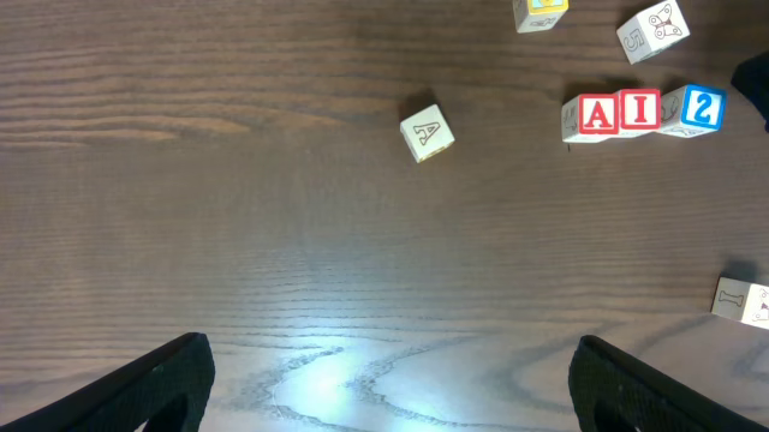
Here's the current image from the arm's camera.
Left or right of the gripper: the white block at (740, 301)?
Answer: Right
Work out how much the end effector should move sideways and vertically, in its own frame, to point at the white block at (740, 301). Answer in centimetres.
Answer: Right 26.2 cm, then down 11.1 cm
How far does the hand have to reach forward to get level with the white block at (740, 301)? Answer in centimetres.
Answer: ~16.0 cm
